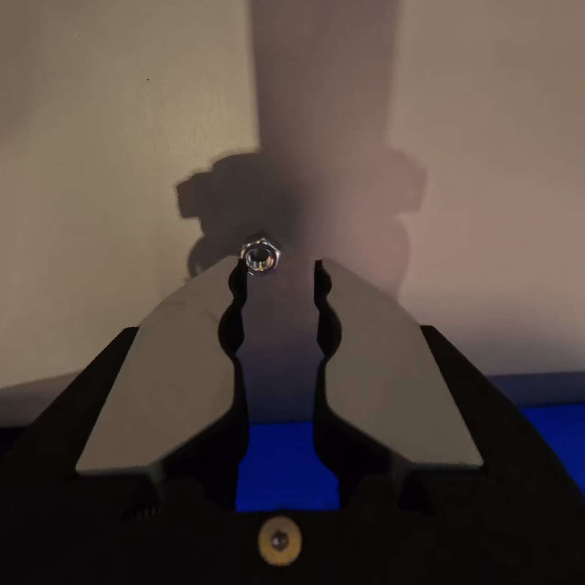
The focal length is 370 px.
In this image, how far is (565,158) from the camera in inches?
6.03

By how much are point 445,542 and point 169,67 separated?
14.7 cm

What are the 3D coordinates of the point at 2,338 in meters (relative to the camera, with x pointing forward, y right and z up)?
(0.177, -0.140, -0.022)

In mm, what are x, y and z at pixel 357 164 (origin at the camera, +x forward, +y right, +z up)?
(147, 26, 52)

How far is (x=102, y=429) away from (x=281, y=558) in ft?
0.13

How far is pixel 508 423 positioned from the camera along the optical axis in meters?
0.07

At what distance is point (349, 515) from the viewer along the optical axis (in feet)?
0.18

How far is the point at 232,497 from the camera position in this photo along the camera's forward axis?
0.18 meters

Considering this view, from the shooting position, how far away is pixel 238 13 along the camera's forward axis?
0.386 ft

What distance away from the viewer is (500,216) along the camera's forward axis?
165 millimetres

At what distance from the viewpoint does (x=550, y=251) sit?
17.7 centimetres

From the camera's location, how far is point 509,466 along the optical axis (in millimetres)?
65

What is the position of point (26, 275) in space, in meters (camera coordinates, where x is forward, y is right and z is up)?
(0.160, -0.117, 0.008)

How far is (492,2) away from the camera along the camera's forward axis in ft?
0.40
